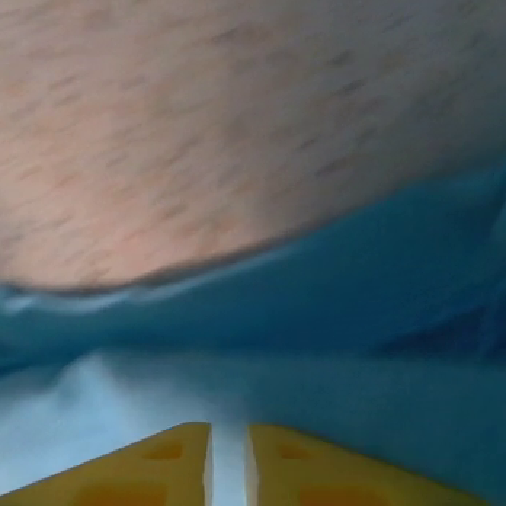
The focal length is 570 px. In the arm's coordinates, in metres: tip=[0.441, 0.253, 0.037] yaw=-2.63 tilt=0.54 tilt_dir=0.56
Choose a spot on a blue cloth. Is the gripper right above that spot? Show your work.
Blue cloth: pixel (474, 330)
Going straight down, the gripper lands at: (258, 410)
Gap right in the picture ~ 0.031 m
Gap up in the picture ~ 0.020 m
Picture right, in the arm's axes = (cos(yaw), sin(yaw)) = (cos(-2.63), sin(-2.63)) = (-0.872, -0.490)
Picture up, in the arm's axes = (-sin(yaw), cos(yaw)) = (0.490, -0.872)
Move = gap right * picture right + gap up * picture up = 0.031 * (-0.872, -0.490) + 0.020 * (0.490, -0.872) = (-0.017, -0.033) m
Goal = tip + move = (0.441, 0.253) + (-0.017, -0.033) = (0.424, 0.220) m
Distance to move = sqrt((-0.017)**2 + (-0.033)**2) = 0.037 m
Lined up (within 0.02 m)? 0.037 >= 0.02, so no
